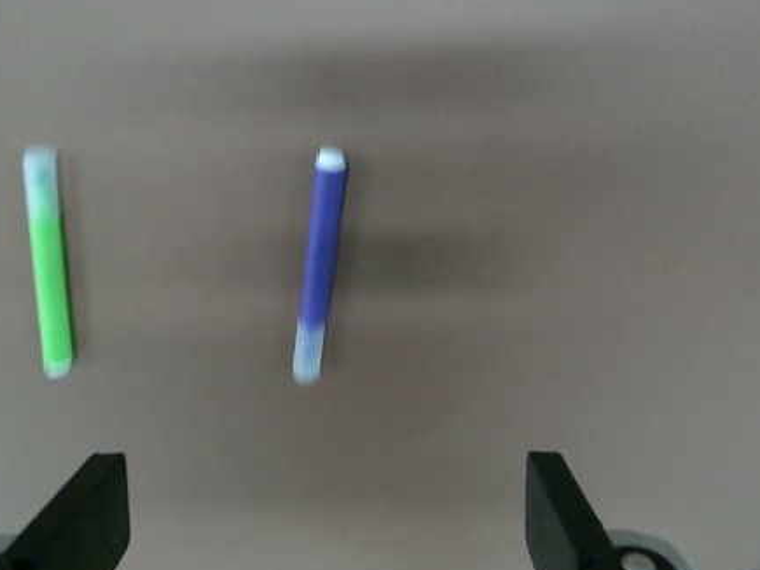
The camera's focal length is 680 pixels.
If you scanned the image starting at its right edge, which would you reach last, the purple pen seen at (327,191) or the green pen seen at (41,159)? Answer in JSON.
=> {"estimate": "the green pen"}
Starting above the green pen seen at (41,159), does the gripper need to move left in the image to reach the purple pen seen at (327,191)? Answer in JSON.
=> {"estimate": "no"}
